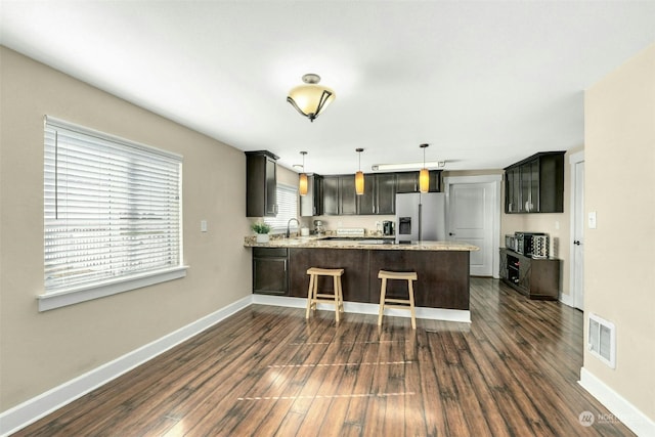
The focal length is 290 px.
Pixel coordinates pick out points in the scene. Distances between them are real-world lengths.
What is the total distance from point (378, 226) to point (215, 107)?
4695mm

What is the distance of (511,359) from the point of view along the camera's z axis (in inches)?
102

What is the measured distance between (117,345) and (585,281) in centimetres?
377

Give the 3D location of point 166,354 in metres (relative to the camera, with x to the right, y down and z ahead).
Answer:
(-1.53, 1.29, 2.75)

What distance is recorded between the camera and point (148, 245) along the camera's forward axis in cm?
274

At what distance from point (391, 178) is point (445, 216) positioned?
1380 mm

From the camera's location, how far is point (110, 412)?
6.26ft

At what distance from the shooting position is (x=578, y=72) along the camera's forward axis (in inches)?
77.2

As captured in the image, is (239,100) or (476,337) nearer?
(239,100)

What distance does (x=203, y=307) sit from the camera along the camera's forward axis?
338 centimetres

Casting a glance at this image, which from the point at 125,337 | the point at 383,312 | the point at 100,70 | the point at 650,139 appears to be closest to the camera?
the point at 650,139

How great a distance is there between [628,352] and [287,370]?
233 centimetres

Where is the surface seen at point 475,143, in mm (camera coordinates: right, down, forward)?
(1976, -998, 3867)

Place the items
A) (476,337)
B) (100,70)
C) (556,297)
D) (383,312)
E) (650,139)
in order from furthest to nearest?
(556,297)
(383,312)
(476,337)
(100,70)
(650,139)

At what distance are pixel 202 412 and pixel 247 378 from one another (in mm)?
449

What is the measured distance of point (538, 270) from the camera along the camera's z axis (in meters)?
4.44

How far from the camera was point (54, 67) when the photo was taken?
194cm

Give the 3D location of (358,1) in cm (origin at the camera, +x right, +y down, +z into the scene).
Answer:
(15, -101, 135)

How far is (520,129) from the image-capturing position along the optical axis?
3248mm

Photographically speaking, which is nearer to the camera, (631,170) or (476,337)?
(631,170)

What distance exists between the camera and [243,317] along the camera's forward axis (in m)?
3.75

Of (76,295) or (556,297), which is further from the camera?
(556,297)

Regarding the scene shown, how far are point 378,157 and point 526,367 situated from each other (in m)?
3.36
